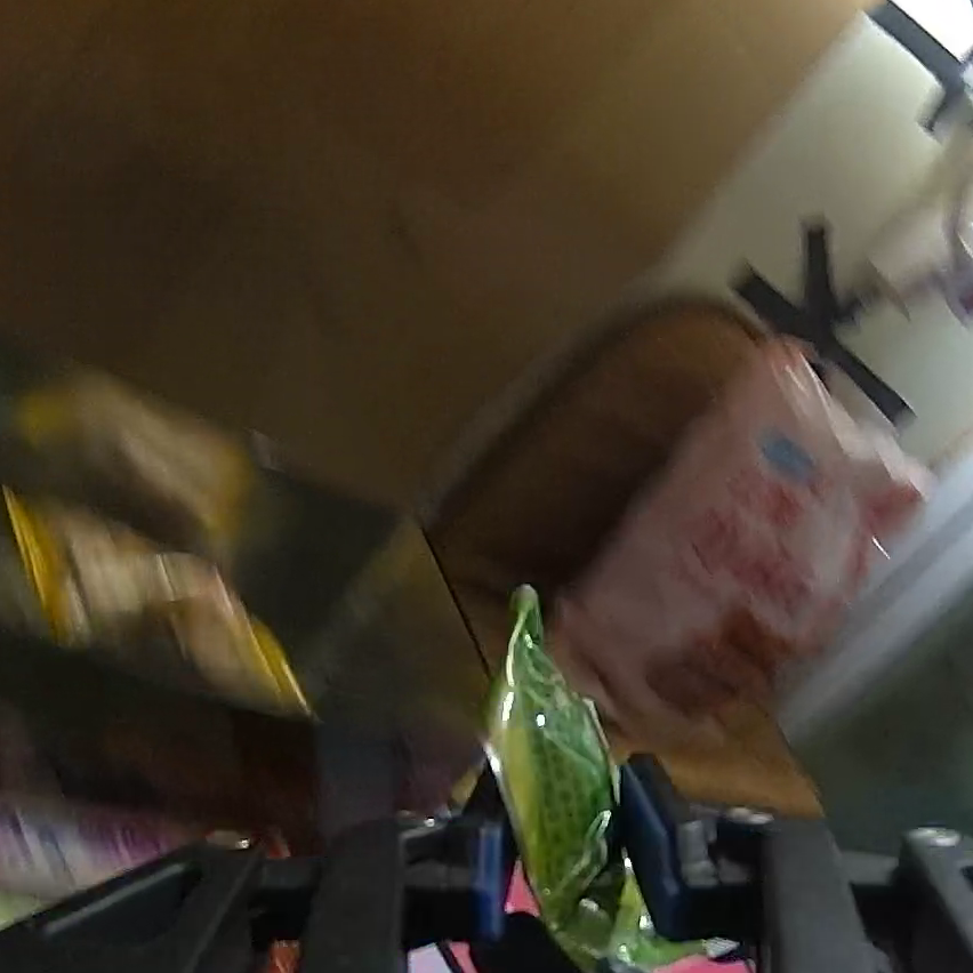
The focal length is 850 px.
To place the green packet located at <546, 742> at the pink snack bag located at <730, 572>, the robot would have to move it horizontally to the right in the image.
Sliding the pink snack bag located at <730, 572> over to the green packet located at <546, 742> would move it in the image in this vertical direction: down.
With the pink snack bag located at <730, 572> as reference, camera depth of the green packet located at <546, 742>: closer.
